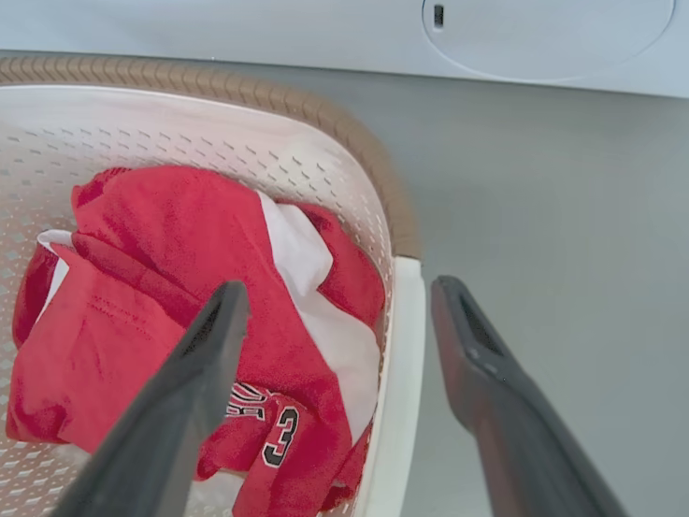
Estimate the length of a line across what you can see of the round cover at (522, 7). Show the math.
Actual size ≈ 9.9 cm
Edge pixels: (424, 7), (673, 7)
Size in the image = 673 − 424 = 249 px
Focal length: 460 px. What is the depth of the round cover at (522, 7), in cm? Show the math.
Distance = focal length × actual size / size in the image = 460 × 9.9 / 249 = 18.3 cm
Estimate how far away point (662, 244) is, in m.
0.282
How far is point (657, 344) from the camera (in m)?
0.272
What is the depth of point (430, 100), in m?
0.326
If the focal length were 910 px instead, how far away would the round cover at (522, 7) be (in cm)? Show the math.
Distance = focal length × actual size / size in the image = 910 × 9.9 / 249 = 36.2 cm
